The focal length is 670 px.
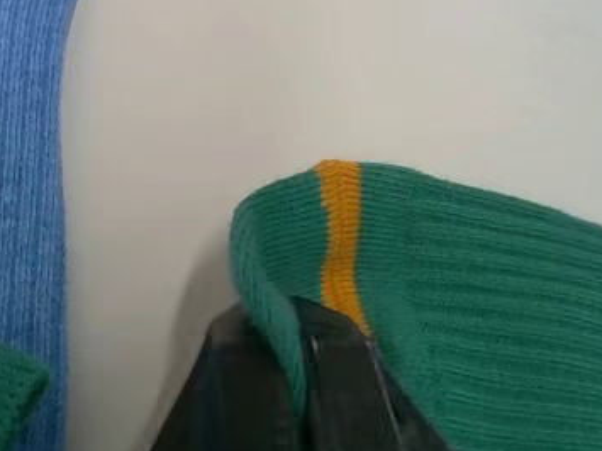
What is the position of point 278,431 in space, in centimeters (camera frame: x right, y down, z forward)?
(-0.2, 1.9, 6.2)

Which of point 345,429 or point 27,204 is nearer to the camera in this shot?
point 345,429

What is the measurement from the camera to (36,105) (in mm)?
109

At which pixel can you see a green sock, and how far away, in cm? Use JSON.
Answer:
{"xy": [550, 407], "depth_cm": 10.2}

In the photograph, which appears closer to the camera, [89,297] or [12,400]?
[12,400]

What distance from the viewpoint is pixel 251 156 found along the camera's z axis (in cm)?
12.4

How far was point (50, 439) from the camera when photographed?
0.084m

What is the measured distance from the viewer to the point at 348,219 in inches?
4.08

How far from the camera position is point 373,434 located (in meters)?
0.062

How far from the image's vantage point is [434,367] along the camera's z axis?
0.101 metres

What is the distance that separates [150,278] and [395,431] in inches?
2.14

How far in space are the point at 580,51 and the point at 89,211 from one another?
0.119m

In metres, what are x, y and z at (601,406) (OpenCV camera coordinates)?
(0.044, 0.027, 0.105)

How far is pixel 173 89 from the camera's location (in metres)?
0.130

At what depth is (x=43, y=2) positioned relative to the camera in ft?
0.404

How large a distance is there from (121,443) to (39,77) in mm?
64

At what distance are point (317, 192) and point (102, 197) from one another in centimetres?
3.8

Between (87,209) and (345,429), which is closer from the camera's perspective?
(345,429)
